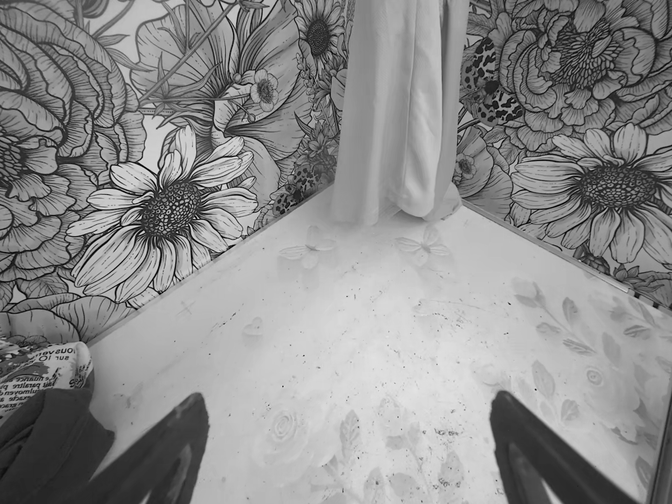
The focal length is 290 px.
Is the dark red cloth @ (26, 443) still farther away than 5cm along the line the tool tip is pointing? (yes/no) yes
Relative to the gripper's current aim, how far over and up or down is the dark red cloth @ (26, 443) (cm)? left: 33.3cm / down: 21.4cm
